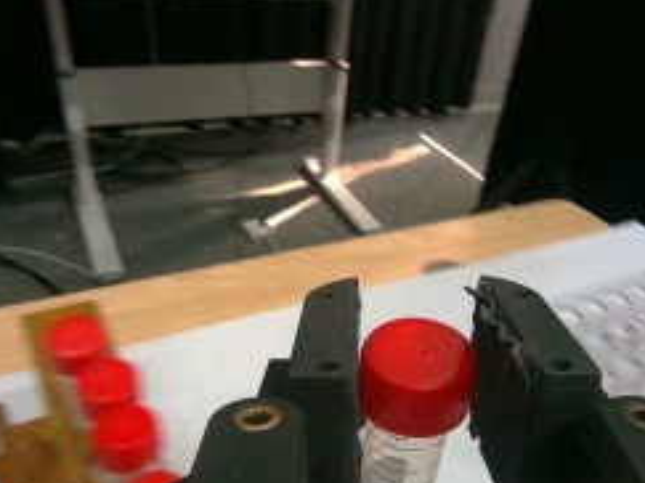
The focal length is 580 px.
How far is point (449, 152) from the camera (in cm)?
229.0
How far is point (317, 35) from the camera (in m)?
2.11
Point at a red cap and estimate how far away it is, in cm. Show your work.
Location: (415, 356)
Edges: (416, 319), (416, 436)
Span in the image = 436 - 319 = 117 px
Physical span: about 2.0 cm
Distance from the camera = focal length * physical span / span in the image = 580 * 2.0 / 117 = 9.9 cm
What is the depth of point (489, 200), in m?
1.66
